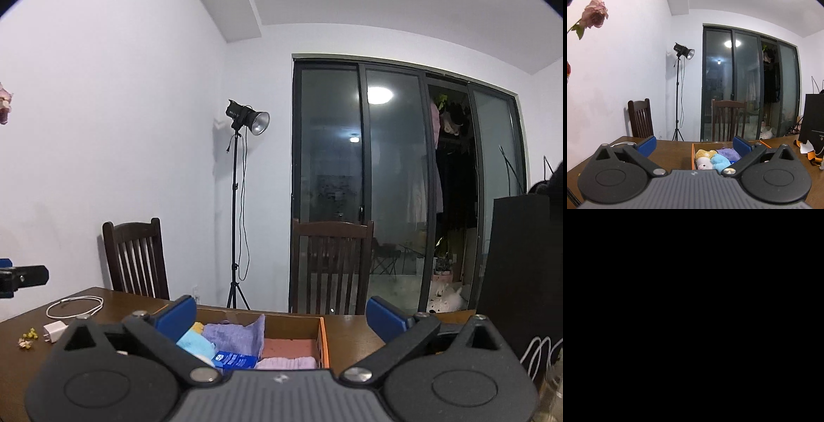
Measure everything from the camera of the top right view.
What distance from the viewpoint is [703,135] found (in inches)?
85.10

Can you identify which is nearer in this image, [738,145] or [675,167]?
[738,145]

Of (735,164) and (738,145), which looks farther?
(738,145)

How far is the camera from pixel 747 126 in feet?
7.13

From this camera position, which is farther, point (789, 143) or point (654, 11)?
point (654, 11)

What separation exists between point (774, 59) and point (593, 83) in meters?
3.54

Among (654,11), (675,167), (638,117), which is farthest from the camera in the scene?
(654,11)

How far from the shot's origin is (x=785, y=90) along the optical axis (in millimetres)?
2010

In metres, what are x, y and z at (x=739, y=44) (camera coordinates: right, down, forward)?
(0.858, -1.217, 1.965)

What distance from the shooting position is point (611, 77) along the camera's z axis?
0.56 m

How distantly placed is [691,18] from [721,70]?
1.16 m

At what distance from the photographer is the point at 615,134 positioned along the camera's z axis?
2.023 feet

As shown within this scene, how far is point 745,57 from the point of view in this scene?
2.00m

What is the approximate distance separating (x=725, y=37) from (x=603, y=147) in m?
2.43

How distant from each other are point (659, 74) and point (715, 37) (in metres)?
1.31

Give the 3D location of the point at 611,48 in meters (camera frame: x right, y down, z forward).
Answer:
(-0.482, -0.343, 0.509)

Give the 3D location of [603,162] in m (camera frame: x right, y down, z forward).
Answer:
(-0.060, 0.036, 0.055)

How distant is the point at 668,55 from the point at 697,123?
1237mm

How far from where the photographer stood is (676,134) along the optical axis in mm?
1848

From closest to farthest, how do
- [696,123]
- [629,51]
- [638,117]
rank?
[629,51]
[638,117]
[696,123]

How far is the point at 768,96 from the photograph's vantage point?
9.113ft

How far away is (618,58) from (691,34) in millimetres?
1639

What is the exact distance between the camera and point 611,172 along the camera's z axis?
0.05m
